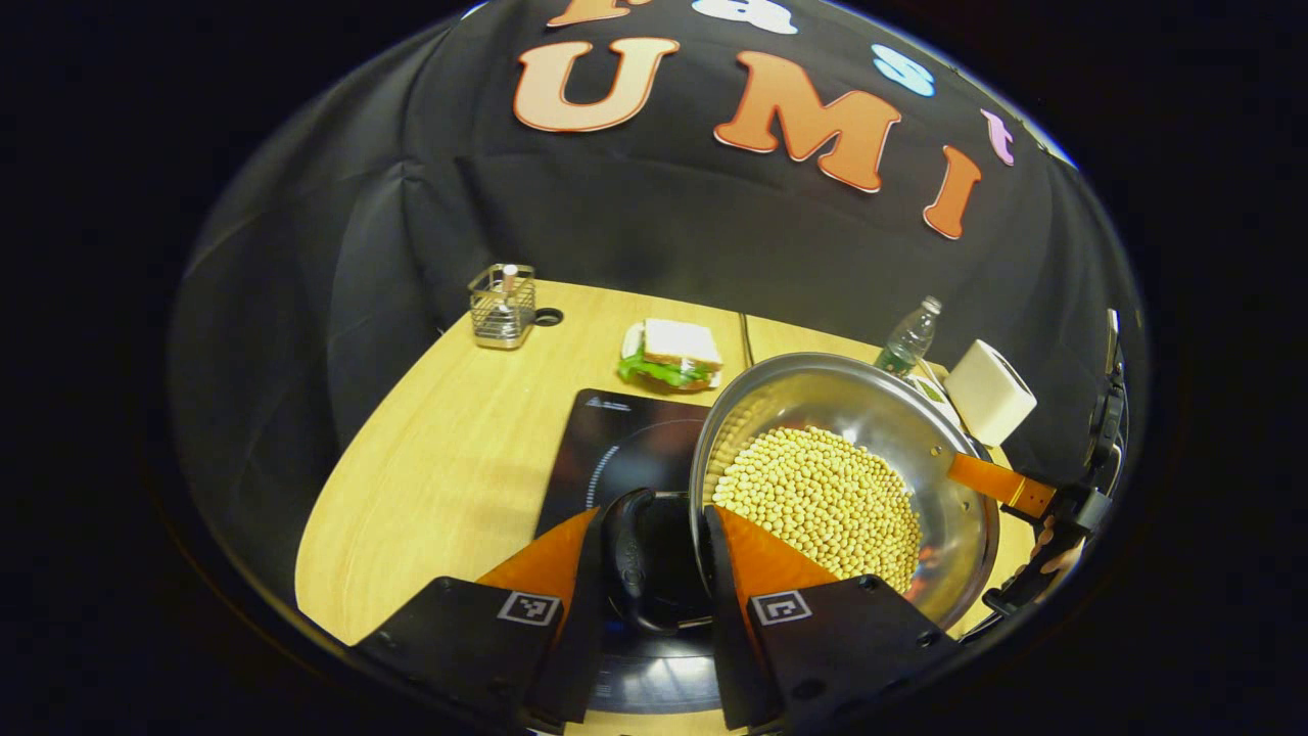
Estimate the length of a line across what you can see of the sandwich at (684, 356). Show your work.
Physical size: about 14.5 cm
Endpoints: (623, 346), (722, 363)
Size in the image = sqrt((722 - 623)^2 + (363 - 346)^2) = 100 px
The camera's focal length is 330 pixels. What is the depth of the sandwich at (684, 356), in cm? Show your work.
Depth = focal length * physical size / size in the image = 330 * 14.5 / 100 = 47.9 cm
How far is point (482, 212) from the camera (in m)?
0.579
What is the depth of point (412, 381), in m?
0.332
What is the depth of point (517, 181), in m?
0.528
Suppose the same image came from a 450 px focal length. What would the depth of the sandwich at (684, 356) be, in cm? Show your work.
Depth = focal length * physical size / size in the image = 450 * 14.5 / 100 = 65.2 cm
